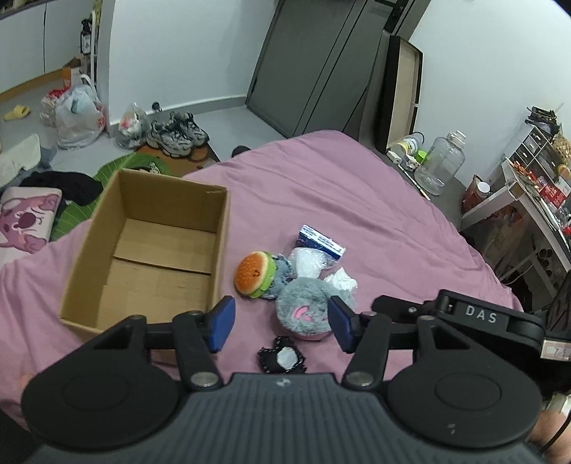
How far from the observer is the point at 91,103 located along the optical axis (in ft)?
2.659

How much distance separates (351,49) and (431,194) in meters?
0.789

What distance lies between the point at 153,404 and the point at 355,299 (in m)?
0.362

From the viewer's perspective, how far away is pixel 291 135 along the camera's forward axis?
4.763 ft

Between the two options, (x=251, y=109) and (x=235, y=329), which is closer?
(x=235, y=329)

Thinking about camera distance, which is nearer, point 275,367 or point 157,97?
point 275,367

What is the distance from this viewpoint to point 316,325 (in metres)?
0.284

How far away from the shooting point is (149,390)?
51 mm

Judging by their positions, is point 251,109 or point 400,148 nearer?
point 400,148

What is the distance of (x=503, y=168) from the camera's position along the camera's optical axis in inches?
25.41

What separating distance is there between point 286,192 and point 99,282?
0.335 metres

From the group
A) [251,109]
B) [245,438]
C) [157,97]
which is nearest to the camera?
[245,438]

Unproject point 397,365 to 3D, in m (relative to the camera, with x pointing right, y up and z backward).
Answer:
(0.159, -0.177, -0.315)

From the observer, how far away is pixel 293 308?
0.967ft

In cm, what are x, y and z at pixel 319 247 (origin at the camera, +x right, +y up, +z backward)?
(5.3, -1.4, -37.5)

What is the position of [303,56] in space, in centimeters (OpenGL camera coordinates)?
(11.0, 94.9, -115.2)

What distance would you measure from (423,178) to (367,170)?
267 mm

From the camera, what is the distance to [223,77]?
1.277m

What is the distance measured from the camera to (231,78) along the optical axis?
1322 millimetres

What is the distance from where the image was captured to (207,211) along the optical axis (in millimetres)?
336

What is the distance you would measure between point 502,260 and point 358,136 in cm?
73.5

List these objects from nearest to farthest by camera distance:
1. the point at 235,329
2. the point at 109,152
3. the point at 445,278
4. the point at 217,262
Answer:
the point at 217,262
the point at 235,329
the point at 445,278
the point at 109,152

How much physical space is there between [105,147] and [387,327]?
1319 millimetres
